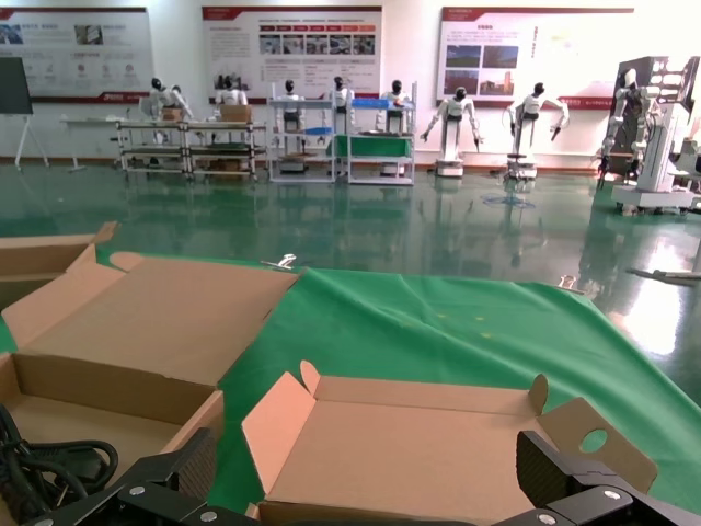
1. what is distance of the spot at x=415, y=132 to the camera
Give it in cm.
546.2 cm
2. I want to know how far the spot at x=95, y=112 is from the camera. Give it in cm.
592.7 cm
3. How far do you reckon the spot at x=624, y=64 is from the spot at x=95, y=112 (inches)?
264.0 in
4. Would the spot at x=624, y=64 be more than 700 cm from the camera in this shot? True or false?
False
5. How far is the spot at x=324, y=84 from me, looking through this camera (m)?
5.603 m
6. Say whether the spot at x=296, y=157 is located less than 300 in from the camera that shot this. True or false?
True
